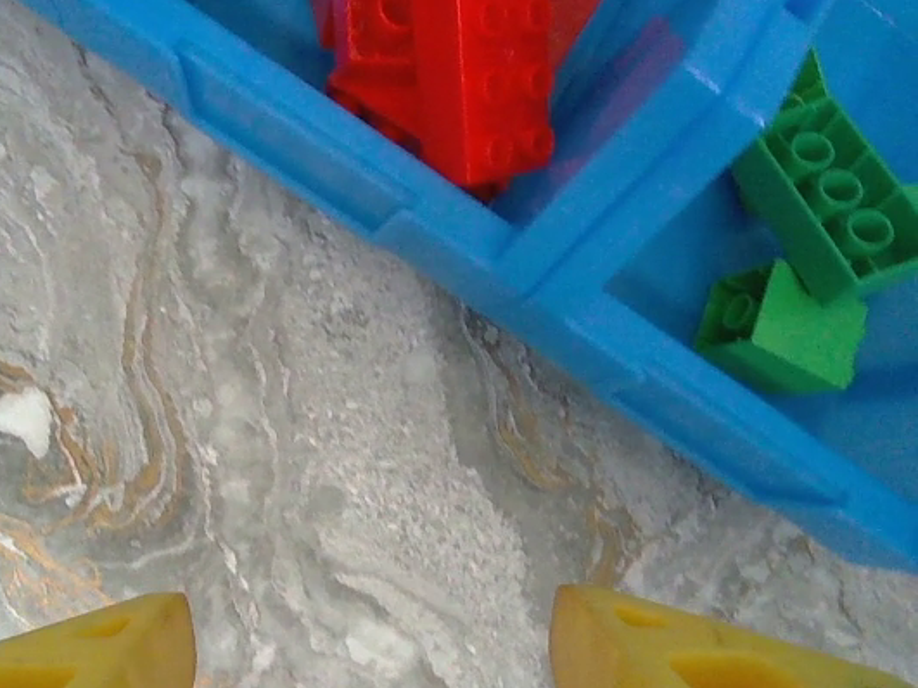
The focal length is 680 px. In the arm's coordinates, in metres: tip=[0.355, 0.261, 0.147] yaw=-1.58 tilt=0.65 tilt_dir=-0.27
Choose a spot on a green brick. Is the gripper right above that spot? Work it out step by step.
Green brick: at (782, 341)
Going straight down, the gripper lands at: (297, 550)
Gap right in the picture ≈ 0.155 m
Gap up in the picture ≈ 0.064 m
Picture right, in the arm's axes = (cos(yaw), sin(yaw)) = (cos(-1.58), sin(-1.58)) = (-0.009, -1.000)
Picture up, in the arm's axes = (-sin(yaw), cos(yaw)) = (1.000, -0.009)
Move = gap right × picture right + gap up × picture up = 0.155 × (-0.009, -1.000) + 0.064 × (1.000, -0.009) = (0.063, -0.156) m
Goal = tip + move = (0.355, 0.261) + (0.063, -0.156) = (0.418, 0.105) m
Distance to move = √(0.063² + (-0.156)²) = 0.168 m
Lined up (within 0.02 m)? 0.168 ≥ 0.02, so no
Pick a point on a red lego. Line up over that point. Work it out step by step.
Red lego: at (478, 2)
Going straight down, the gripper lands at: (297, 550)
Gap right in the picture ≈ 0.041 m
Gap up in the picture ≈ 0.143 m
Picture right, in the arm's axes = (cos(yaw), sin(yaw)) = (cos(-1.58), sin(-1.58)) = (-0.009, -1.000)
Picture up, in the arm's axes = (-sin(yaw), cos(yaw)) = (1.000, -0.009)
Move = gap right × picture right + gap up × picture up = 0.041 × (-0.009, -1.000) + 0.143 × (1.000, -0.009) = (0.143, -0.042) m
Goal = tip + move = (0.355, 0.261) + (0.143, -0.042) = (0.498, 0.219) m
Distance to move = √(0.143² + (-0.042)²) = 0.149 m
Lined up already (within 0.02 m)? 0.149 ≥ 0.02, so no
